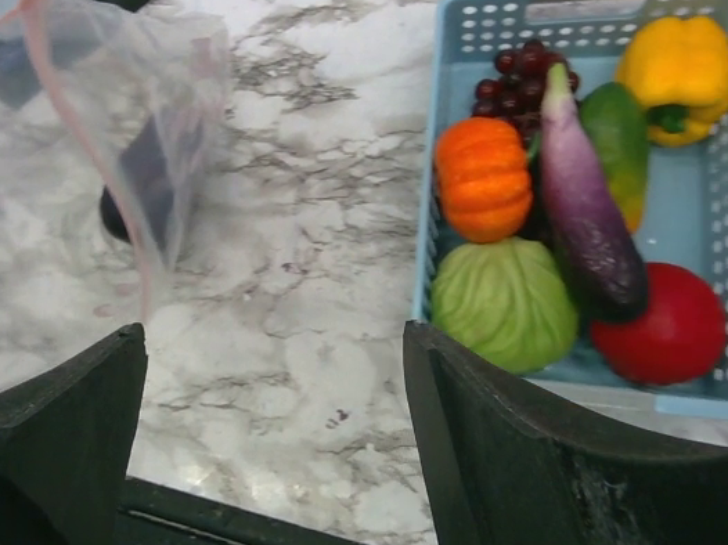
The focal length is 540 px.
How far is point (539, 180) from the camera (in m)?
0.360
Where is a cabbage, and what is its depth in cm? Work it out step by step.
Pixel: (501, 299)
Edge pixels: (431, 317), (568, 297)
Apparent size = √((568 - 431)² + (317 - 297)²) = 138 px
True size ≈ 8.8 cm
Depth = focal length · true size / apparent size = 540 · 8.8 / 138 = 34.4 cm
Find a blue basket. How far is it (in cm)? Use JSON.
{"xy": [688, 230], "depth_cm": 40.2}
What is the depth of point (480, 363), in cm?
11.1
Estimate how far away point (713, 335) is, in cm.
33.2
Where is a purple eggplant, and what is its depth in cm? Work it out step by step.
Pixel: (599, 256)
Edge pixels: (541, 112), (625, 321)
Apparent size = √((625 - 541)² + (321 - 112)²) = 225 px
True size ≈ 14.3 cm
Depth = focal length · true size / apparent size = 540 · 14.3 / 225 = 34.3 cm
